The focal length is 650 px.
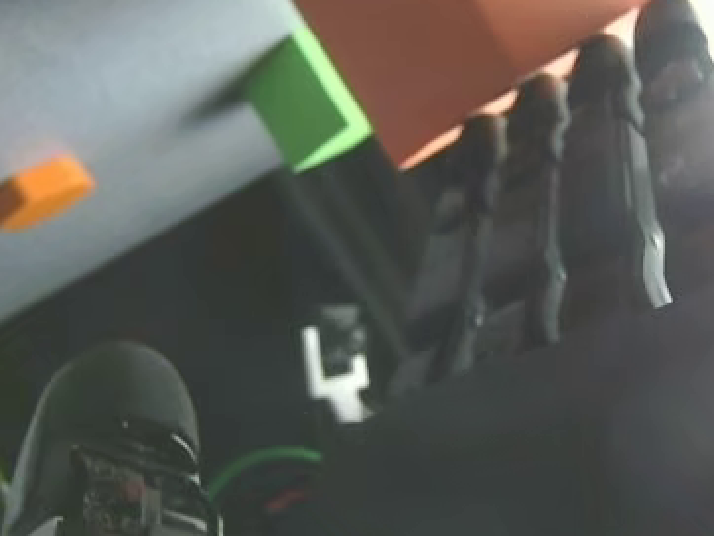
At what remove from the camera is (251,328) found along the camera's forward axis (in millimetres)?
818

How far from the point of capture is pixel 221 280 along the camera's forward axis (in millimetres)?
816

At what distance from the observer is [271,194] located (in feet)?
2.683

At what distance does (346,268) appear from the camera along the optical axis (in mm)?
821

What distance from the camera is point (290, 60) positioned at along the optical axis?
38.8 cm

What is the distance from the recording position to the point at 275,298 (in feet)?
2.692

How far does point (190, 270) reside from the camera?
81.3 cm

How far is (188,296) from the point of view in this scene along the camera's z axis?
81.2 cm
